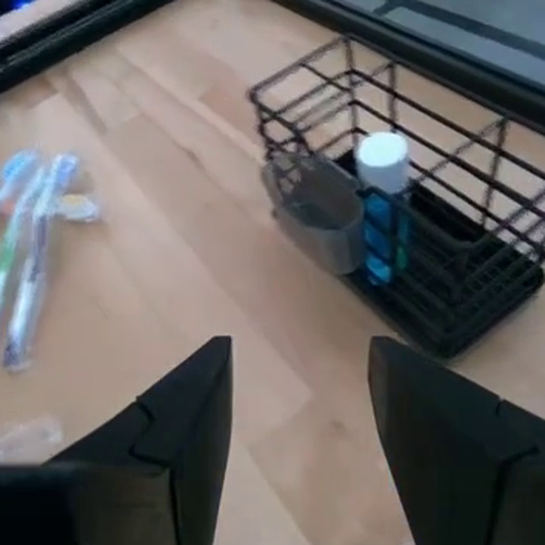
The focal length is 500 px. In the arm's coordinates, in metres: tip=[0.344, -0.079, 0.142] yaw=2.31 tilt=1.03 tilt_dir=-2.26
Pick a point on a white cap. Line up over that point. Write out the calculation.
White cap: at (382, 148)
Where the gripper would land: (357, 514)
Error right in the image ≈ 0.033 m
Error up in the image ≈ 0.128 m
Image right, in the arm's axes = (cos(yaw), sin(yaw)) = (cos(2.31), sin(2.31)) = (-0.674, 0.739)
Image up, in the arm's axes = (-sin(yaw), cos(yaw)) = (-0.739, -0.674)
Move = error right × image right + error up × image up = 0.033 × (-0.674, 0.739) + 0.128 × (-0.739, -0.674) = (-0.117, -0.062) m
Goal = tip + move = (0.344, -0.079) + (-0.117, -0.062) = (0.227, -0.141) m
Distance to move = √((-0.117)² + (-0.062)²) = 0.132 m
Already lined up (within 0.02 m)? 0.132 ≥ 0.02, so no
